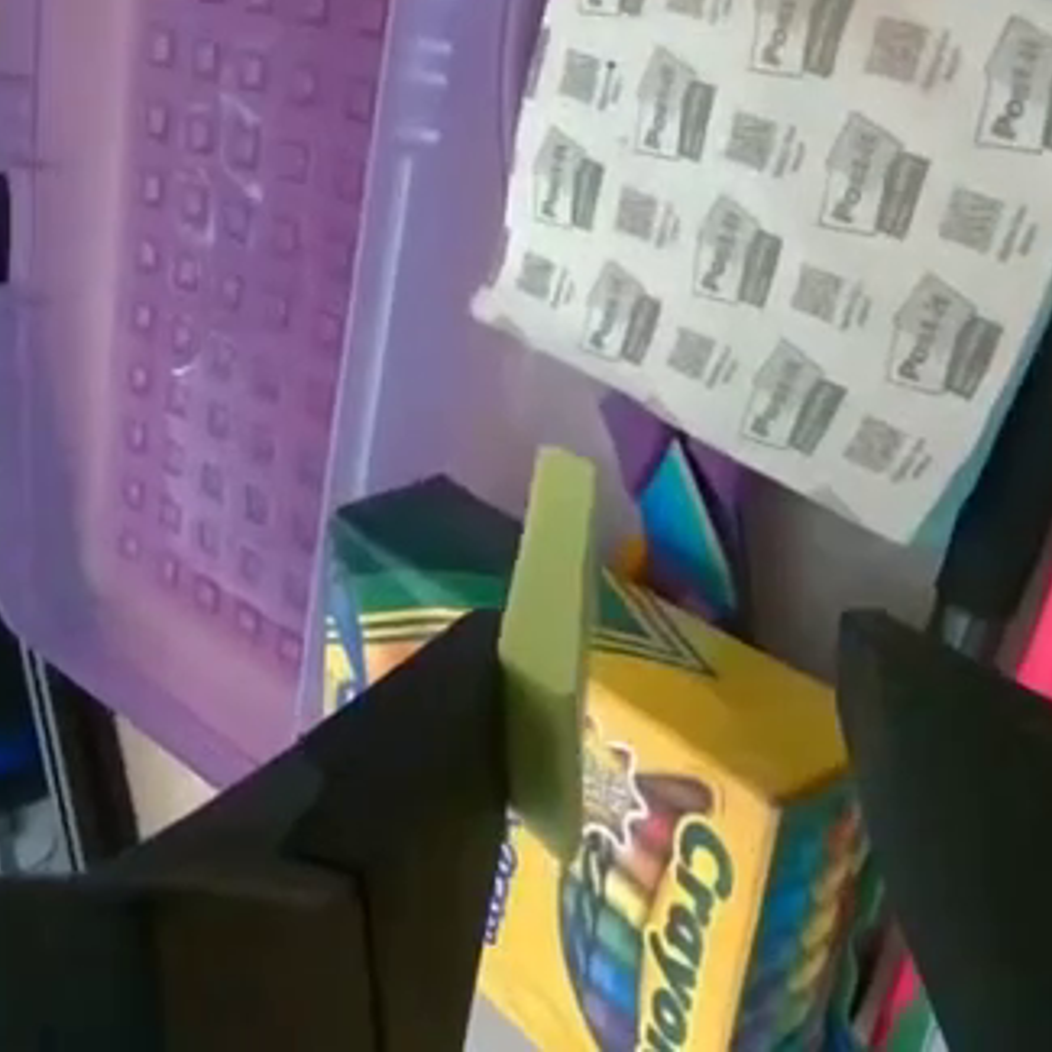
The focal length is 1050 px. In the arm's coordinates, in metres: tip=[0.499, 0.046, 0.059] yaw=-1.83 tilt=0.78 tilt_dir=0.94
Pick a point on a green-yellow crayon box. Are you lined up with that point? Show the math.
Green-yellow crayon box: at (655, 856)
Where the gripper would land if it went straight down: (681, 661)
Offset right in the image: about -0.020 m
Offset up in the image: about -0.034 m
Image right, in the arm's axes = (cos(yaw), sin(yaw)) = (cos(-1.83), sin(-1.83)) = (-0.256, -0.967)
Image up, in the arm's axes = (-sin(yaw), cos(yaw)) = (0.967, -0.256)
Move = offset right * image right + offset up * image up = -0.020 * (-0.256, -0.967) + (-0.034) * (0.967, -0.256) = (-0.028, 0.028) m
New position = tip + move = (0.499, 0.046) + (-0.028, 0.028) = (0.471, 0.074) m
Length of the move = sqrt((-0.028)^2 + 0.028^2) = 0.040 m
Lined up (within 0.02 m)? 0.040 >= 0.02, so no
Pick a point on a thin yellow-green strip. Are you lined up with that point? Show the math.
Thin yellow-green strip: at (551, 649)
Where the gripper would land if it went straight down: (681, 661)
Offset right in the image: about 0.002 m
Offset up in the image: about 0.006 m
Image right, in the arm's axes = (cos(yaw), sin(yaw)) = (cos(-1.83), sin(-1.83)) = (-0.256, -0.967)
Image up, in the arm's axes = (-sin(yaw), cos(yaw)) = (0.967, -0.256)
Move = offset right * image right + offset up * image up = 0.002 * (-0.256, -0.967) + 0.006 * (0.967, -0.256) = (0.005, -0.003) m
New position = tip + move = (0.499, 0.046) + (0.005, -0.003) = (0.504, 0.043) m
Length of the move = sqrt(0.005^2 + (-0.003)^2) = 0.006 m
Lined up (within 0.02 m)? 0.006 < 0.02, so yes
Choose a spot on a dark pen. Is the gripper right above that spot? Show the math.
Dark pen: at (1037, 441)
Where the gripper would land if it went straight down: (681, 661)
Offset right in the image: about 0.018 m
Offset up in the image: about 0.021 m
Image right, in the arm's axes = (cos(yaw), sin(yaw)) = (cos(-1.83), sin(-1.83)) = (-0.256, -0.967)
Image up, in the arm's axes = (-sin(yaw), cos(yaw)) = (0.967, -0.256)
Move = offset right * image right + offset up * image up = 0.018 * (-0.256, -0.967) + 0.021 * (0.967, -0.256) = (0.016, -0.023) m
New position = tip + move = (0.499, 0.046) + (0.016, -0.023) = (0.515, 0.023) m
Length of the move = sqrt(0.016^2 + (-0.023)^2) = 0.028 m
Lined up (within 0.02 m)? 0.028 >= 0.02, so no
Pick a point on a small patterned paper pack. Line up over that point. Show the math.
Small patterned paper pack: at (817, 212)
Where the gripper would land if it went straight down: (681, 661)
Offset right in the image: about 0.000 m
Offset up in the image: about 0.050 m
Image right, in the arm's axes = (cos(yaw), sin(yaw)) = (cos(-1.83), sin(-1.83)) = (-0.256, -0.967)
Image up, in the arm's axes = (-sin(yaw), cos(yaw)) = (0.967, -0.256)
Move = offset right * image right + offset up * image up = 0.000 * (-0.256, -0.967) + 0.050 * (0.967, -0.256) = (0.048, -0.013) m
New position = tip + move = (0.499, 0.046) + (0.048, -0.013) = (0.547, 0.033) m
Length of the move = sqrt(0.048^2 + (-0.013)^2) = 0.050 m
Already lined up (within 0.02 m)? 0.050 >= 0.02, so no
